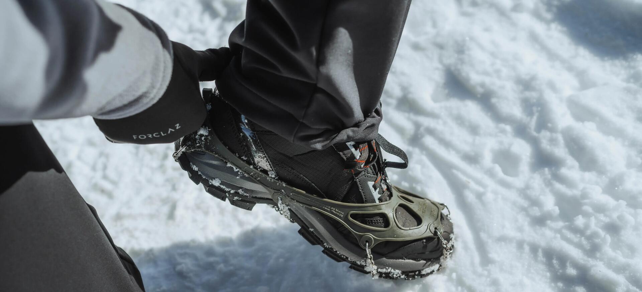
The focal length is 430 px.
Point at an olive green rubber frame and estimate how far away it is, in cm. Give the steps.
Location: (330, 206)
Opposite edges: (178, 148), (442, 231)
Span in pixels = √((442 - 178)² + (231 - 148)²) = 277 px
Physical span ≈ 28.6 cm
Distance = focal length × physical span / span in pixels = 430 × 28.6 / 277 = 44.4 cm
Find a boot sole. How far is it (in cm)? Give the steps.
Location: (261, 193)
Opposite edges: (176, 150), (427, 276)
Span in pixels = √((427 - 176)² + (276 - 150)²) = 281 px
Physical span ≈ 29.1 cm
Distance = focal length × physical span / span in pixels = 430 × 29.1 / 281 = 44.5 cm
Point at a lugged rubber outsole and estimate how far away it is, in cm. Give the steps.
Location: (294, 217)
Opposite edges: (178, 161), (423, 277)
Span in pixels = √((423 - 178)² + (277 - 161)²) = 271 px
Physical span ≈ 29.1 cm
Distance = focal length × physical span / span in pixels = 430 × 29.1 / 271 = 46.2 cm
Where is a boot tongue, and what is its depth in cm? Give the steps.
Location: (364, 172)
Opposite edges: (353, 142), (373, 202)
Span in pixels = √((373 - 353)² + (202 - 142)²) = 63 px
Physical span ≈ 6.6 cm
Distance = focal length × physical span / span in pixels = 430 × 6.6 / 63 = 45.0 cm
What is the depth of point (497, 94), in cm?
63.3
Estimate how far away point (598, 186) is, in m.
0.521
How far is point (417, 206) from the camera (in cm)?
48.4
